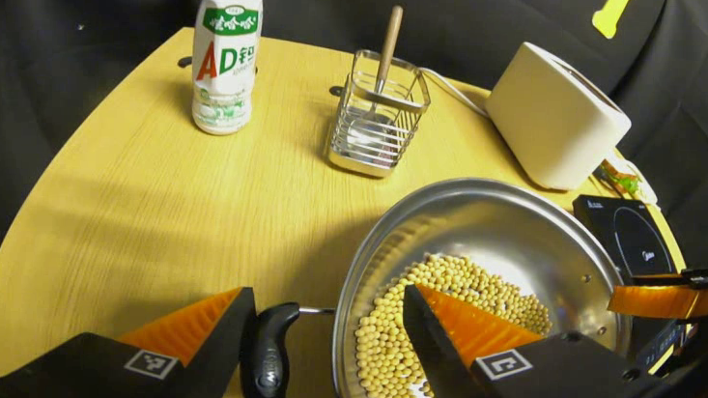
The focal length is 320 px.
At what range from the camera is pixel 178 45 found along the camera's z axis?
1.235 ft

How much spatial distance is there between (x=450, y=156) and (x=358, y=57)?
0.18 metres

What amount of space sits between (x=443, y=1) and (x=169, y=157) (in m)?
0.61

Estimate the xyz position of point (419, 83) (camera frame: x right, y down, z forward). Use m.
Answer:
(0.070, -0.133, 0.299)

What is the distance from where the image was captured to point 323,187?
289mm

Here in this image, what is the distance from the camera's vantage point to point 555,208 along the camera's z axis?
0.25 meters

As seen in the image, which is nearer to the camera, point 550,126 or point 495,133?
point 550,126

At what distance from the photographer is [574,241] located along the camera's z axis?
0.797 ft

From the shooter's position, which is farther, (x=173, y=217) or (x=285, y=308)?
(x=173, y=217)

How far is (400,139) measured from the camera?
0.951 ft

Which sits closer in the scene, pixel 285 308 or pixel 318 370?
pixel 285 308

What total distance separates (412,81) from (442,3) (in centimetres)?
39.2

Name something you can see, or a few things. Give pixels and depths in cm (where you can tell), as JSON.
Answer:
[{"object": "bottle", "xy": [227, 44], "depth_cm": 20.9}, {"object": "wire rack", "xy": [379, 117]}, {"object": "pot", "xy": [485, 252], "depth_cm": 27.9}, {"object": "beans", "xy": [384, 342], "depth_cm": 19.9}]

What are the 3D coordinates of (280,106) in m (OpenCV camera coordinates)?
(-0.088, -0.123, 0.350)

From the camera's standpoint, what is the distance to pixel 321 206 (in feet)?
0.90

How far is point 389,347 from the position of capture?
0.647 ft

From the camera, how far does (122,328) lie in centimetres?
14.7

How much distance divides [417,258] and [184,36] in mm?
517
